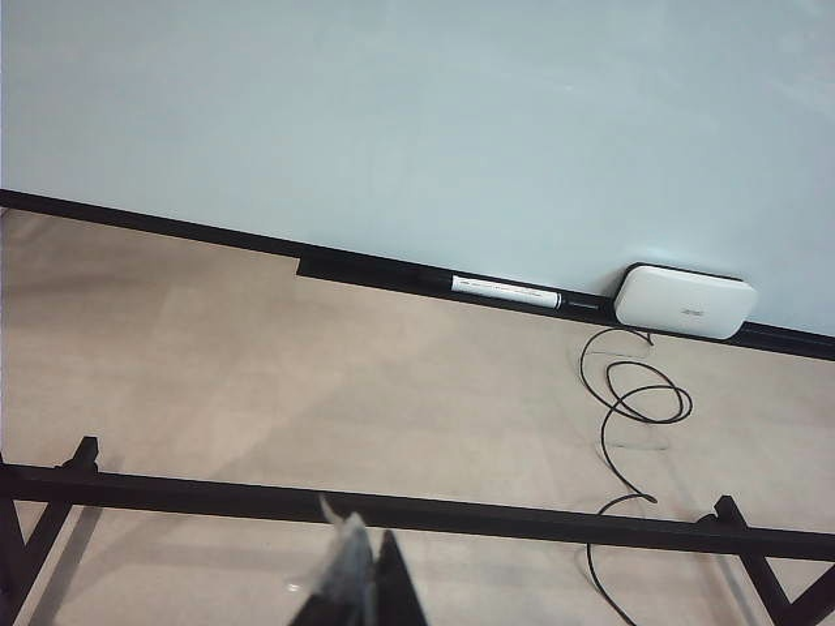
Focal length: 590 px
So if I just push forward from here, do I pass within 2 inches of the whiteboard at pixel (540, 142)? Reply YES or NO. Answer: NO
